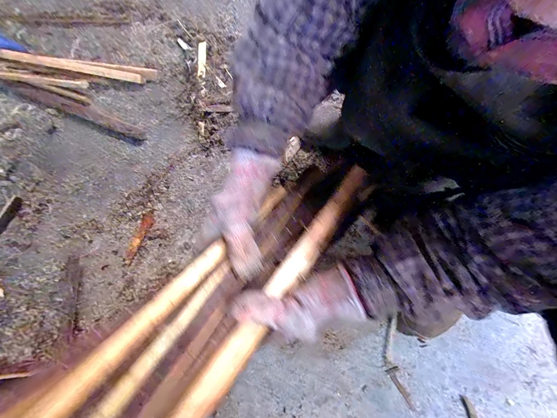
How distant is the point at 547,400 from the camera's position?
361 millimetres

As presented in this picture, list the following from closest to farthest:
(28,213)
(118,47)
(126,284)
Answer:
(126,284), (28,213), (118,47)

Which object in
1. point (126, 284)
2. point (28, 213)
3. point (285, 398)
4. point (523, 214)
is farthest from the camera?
point (28, 213)

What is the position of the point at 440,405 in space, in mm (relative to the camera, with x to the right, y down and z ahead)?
(243, 296, 364)

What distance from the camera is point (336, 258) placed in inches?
10.78

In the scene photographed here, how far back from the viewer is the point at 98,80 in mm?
540

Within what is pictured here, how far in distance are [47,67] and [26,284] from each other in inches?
18.25

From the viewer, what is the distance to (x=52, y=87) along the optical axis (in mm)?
529

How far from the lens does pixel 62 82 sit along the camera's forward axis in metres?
0.523

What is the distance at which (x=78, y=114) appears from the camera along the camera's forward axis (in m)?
0.518

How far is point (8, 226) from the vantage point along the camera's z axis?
46.0 cm

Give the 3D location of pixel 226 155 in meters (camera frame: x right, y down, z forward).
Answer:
(-0.106, -0.107, 0.490)

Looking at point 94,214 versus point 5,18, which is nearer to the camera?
point 94,214

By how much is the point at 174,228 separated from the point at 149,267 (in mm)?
79

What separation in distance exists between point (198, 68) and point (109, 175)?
290 mm

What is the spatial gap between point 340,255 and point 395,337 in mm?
225

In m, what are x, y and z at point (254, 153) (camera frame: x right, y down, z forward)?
(-0.026, -0.059, 0.259)

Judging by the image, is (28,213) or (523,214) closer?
(523,214)

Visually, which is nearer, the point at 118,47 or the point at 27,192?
the point at 27,192

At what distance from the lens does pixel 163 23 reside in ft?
1.976

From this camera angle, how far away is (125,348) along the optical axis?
20.2 centimetres

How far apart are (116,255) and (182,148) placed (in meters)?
0.237

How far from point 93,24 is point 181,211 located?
0.574 m
